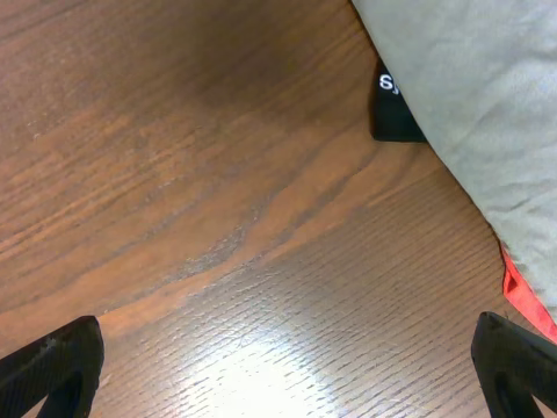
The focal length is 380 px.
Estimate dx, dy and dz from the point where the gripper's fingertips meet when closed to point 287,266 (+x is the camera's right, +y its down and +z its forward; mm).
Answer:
(4, 1, 136)

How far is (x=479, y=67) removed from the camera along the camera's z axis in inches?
8.25

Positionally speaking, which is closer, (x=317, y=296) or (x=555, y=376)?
(x=555, y=376)

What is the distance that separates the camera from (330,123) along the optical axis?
0.229 metres

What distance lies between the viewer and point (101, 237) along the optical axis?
0.750 feet

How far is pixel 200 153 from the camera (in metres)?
0.228

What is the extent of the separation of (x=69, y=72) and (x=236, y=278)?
6.28 inches

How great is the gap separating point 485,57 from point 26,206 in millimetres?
282

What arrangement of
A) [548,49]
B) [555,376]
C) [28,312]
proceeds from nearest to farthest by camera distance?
[555,376], [548,49], [28,312]

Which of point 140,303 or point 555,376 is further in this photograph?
point 140,303

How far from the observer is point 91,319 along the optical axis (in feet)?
0.308

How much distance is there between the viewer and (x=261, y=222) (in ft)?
0.755

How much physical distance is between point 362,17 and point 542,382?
0.210 metres

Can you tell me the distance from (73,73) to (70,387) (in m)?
0.200

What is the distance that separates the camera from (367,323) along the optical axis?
232 mm

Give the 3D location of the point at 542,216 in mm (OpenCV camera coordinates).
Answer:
(153, 4, 213)

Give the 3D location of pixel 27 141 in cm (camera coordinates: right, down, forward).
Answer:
(-15.1, -4.1, 22.7)

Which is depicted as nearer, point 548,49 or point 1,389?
point 1,389

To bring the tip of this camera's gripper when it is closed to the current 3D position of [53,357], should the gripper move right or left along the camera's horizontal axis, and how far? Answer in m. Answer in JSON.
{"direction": "left", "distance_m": 0.049}

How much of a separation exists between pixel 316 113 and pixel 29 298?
8.16 inches

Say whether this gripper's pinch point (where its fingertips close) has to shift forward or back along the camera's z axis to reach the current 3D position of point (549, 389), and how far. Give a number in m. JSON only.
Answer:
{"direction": "back", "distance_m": 0.028}

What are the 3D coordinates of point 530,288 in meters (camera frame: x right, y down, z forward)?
(0.154, 0.048, 0.225)

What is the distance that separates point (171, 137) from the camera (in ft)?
0.748

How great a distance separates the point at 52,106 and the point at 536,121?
281 mm

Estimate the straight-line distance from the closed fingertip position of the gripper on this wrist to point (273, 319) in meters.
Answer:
0.140

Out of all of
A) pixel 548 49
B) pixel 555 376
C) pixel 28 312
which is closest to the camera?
pixel 555 376

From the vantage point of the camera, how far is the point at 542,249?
0.217 m
